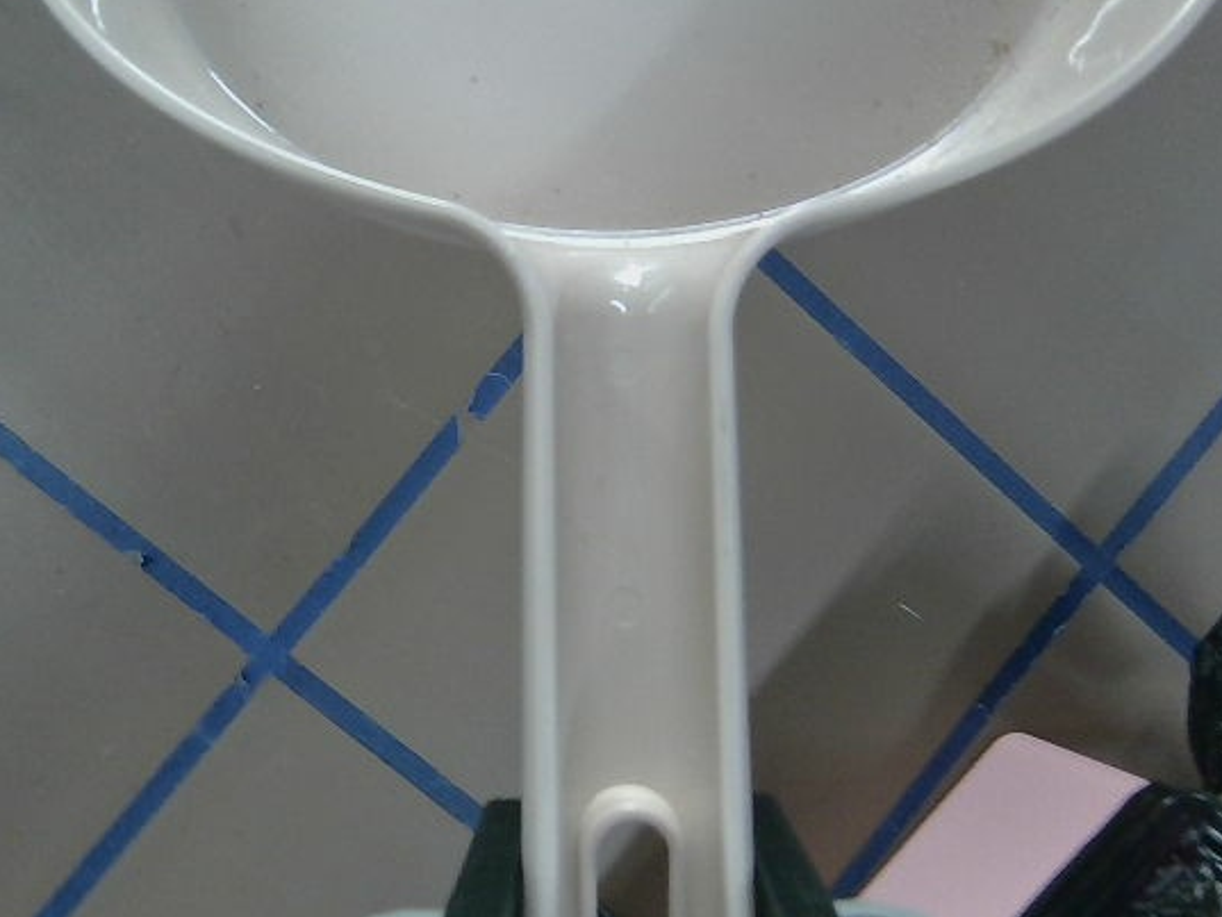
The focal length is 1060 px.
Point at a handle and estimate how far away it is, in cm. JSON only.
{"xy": [636, 622], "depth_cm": 15.7}
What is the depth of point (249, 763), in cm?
39.9
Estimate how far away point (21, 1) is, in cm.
36.8
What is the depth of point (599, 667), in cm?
15.6
